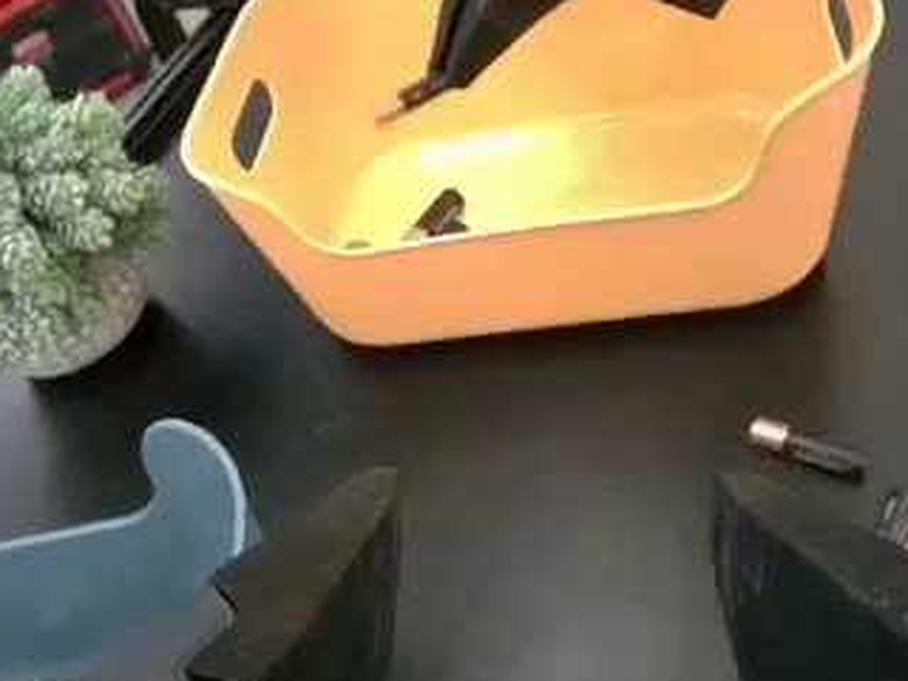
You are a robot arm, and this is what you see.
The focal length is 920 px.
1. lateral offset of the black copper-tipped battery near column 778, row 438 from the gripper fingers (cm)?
11.0 cm to the right
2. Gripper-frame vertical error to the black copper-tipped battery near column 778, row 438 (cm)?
9.9 cm down
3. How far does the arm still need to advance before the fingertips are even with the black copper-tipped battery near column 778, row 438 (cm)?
23.7 cm
